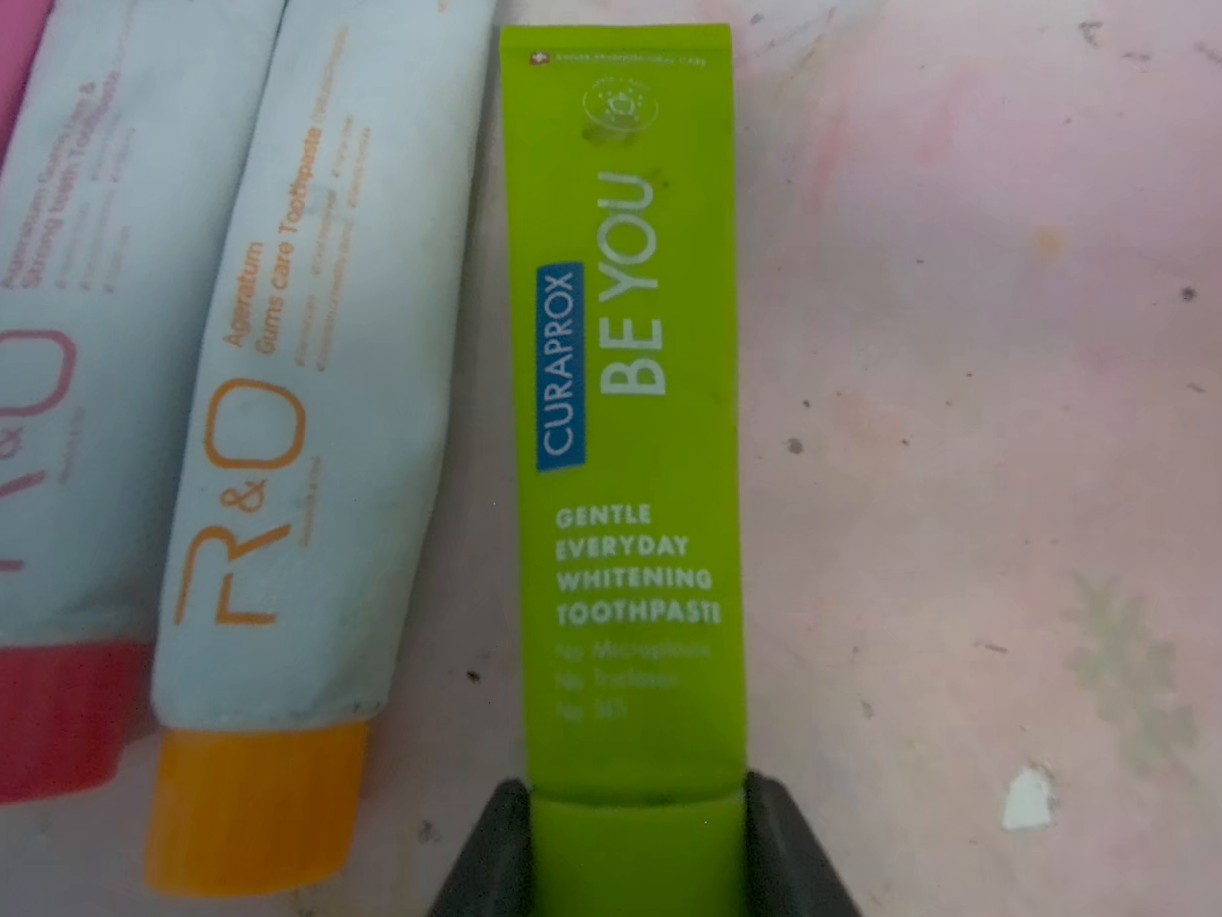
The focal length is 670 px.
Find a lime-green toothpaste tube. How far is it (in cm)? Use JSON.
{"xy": [615, 95], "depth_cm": 10.5}
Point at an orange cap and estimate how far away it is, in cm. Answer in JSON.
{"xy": [257, 796], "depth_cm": 9.4}
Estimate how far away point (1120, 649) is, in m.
0.130
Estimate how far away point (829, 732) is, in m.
0.123
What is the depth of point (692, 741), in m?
0.082
